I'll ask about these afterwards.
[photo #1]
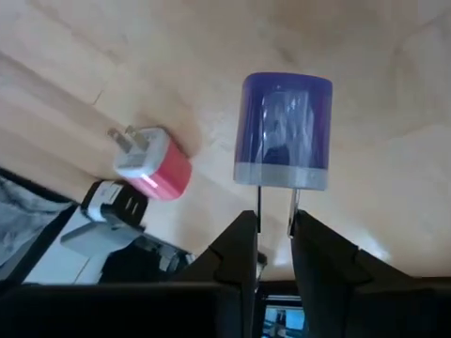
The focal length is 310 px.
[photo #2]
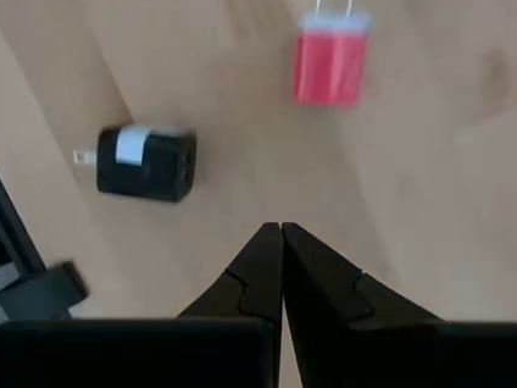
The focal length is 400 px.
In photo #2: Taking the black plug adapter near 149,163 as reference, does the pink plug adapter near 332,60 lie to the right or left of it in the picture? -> right
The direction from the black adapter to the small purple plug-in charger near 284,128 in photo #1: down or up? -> up
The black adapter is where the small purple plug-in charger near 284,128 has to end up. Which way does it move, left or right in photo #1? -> left
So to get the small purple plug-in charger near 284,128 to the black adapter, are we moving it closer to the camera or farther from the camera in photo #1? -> farther
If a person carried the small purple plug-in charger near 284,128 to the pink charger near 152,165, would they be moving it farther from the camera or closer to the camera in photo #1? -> farther
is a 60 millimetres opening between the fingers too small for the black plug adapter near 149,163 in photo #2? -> no
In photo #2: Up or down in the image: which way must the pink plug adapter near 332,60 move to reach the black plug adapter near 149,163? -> down
